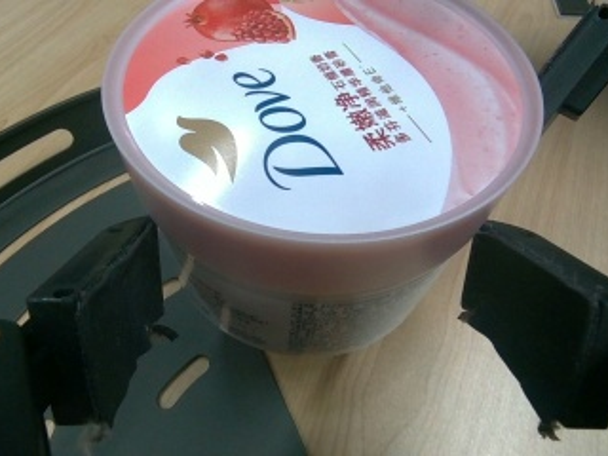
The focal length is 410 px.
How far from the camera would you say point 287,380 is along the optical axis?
0.168 metres

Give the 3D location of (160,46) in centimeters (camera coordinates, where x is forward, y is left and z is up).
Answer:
(8.6, 3.1, 3.9)

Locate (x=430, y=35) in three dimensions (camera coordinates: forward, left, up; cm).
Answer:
(9.2, -2.8, 4.2)

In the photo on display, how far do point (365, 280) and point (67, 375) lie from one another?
53 millimetres

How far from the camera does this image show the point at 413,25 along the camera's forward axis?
93 mm

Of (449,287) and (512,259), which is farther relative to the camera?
(449,287)

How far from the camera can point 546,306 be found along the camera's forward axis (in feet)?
0.227

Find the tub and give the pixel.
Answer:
(320, 143)

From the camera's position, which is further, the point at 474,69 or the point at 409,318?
the point at 409,318

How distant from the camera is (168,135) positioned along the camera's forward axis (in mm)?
74

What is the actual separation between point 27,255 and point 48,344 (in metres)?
0.171

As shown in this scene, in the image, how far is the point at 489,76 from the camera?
3.39 inches

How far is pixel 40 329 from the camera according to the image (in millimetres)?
62

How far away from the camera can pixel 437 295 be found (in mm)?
189

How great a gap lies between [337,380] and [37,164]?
0.202 m

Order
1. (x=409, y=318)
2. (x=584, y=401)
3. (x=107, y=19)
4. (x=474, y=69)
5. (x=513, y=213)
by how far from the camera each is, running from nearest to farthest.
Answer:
1. (x=584, y=401)
2. (x=474, y=69)
3. (x=409, y=318)
4. (x=513, y=213)
5. (x=107, y=19)

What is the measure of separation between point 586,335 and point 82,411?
0.261ft

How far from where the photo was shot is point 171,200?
67 millimetres
